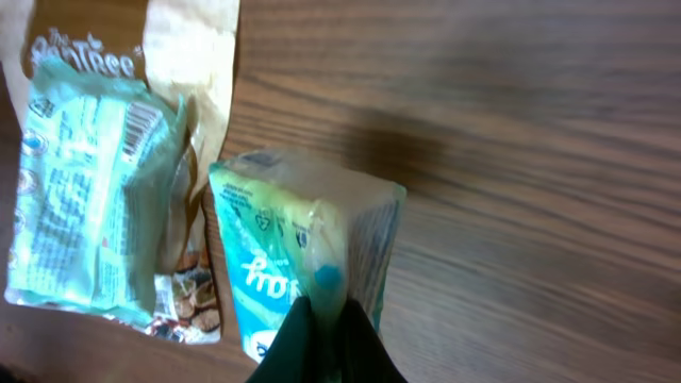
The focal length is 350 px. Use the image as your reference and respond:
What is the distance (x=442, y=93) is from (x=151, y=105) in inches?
5.39

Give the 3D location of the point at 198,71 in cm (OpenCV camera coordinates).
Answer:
(-7.0, -5.9, 17.2)

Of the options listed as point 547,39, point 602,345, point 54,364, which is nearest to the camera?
point 547,39

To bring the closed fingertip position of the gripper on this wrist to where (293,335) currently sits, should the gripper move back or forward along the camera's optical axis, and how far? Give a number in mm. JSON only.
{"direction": "back", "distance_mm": 24}

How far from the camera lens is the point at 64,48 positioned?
17.5 centimetres

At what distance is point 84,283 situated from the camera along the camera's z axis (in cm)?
17.3

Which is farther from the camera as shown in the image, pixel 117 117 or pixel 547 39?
pixel 117 117

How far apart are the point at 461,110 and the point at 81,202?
0.613 feet

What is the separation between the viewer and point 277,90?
174 mm

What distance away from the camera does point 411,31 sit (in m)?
0.144

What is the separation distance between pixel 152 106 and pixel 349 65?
0.320ft

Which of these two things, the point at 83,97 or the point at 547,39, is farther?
the point at 83,97

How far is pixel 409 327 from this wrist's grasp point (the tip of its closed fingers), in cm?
10.4

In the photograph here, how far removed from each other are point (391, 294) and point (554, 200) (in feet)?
0.294

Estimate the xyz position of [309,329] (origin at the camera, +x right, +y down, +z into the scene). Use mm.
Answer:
(-6, 31, 77)

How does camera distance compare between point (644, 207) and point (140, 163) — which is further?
point (140, 163)

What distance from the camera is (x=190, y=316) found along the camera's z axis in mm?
219

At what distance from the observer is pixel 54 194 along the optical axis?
168mm

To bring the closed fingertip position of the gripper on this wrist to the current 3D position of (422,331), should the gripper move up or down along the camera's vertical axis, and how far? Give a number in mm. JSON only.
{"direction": "down", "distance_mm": 40}

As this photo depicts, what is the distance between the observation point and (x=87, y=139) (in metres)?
0.170

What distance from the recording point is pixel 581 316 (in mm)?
150

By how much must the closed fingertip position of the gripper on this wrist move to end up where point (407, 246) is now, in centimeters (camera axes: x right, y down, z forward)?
(3.5, -0.7, 7.7)

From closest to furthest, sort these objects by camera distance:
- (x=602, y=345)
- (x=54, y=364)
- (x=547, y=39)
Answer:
(x=547, y=39)
(x=602, y=345)
(x=54, y=364)

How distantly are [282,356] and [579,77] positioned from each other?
140mm

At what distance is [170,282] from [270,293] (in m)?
0.135

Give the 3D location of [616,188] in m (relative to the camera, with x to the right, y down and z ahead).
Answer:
(0.109, 0.000, 0.133)

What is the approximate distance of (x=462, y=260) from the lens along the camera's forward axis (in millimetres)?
163
